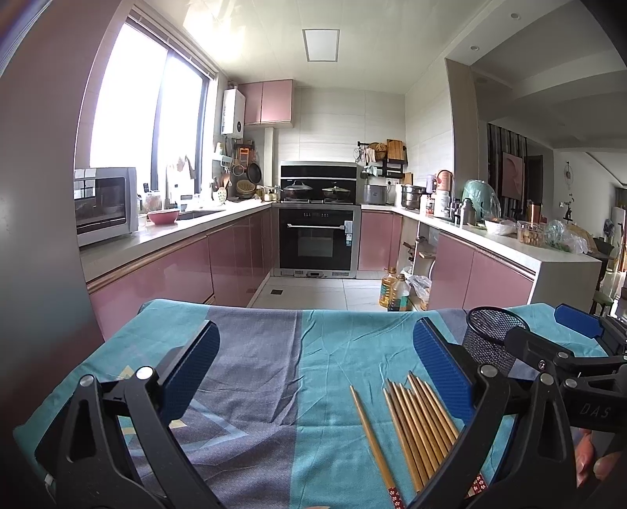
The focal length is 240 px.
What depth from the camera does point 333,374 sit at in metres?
0.286

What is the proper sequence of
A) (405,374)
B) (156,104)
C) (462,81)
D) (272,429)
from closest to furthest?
(272,429) → (405,374) → (156,104) → (462,81)

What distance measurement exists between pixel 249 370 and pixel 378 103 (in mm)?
3163

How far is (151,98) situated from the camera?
116.7 centimetres

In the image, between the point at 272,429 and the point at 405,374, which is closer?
the point at 272,429

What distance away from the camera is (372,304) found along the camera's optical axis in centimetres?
203.1

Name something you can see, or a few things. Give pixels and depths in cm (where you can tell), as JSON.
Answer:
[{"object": "chopsticks", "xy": [419, 427], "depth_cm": 18.8}, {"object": "cup", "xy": [491, 337]}]

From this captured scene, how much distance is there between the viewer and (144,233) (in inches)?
28.77

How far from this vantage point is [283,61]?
1.829 m

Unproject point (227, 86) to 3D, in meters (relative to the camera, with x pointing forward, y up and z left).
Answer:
(2.086, 1.862, 0.988)

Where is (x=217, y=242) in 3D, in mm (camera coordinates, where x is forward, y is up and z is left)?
(1206, 57, 523)

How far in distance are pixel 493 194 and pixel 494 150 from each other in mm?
2016

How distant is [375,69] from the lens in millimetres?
1928

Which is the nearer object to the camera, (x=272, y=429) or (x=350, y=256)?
(x=272, y=429)

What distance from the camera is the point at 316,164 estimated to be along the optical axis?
8.799 ft

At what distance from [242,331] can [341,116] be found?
2.920m

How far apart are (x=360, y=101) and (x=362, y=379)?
3.101 meters

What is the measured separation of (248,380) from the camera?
26.3cm
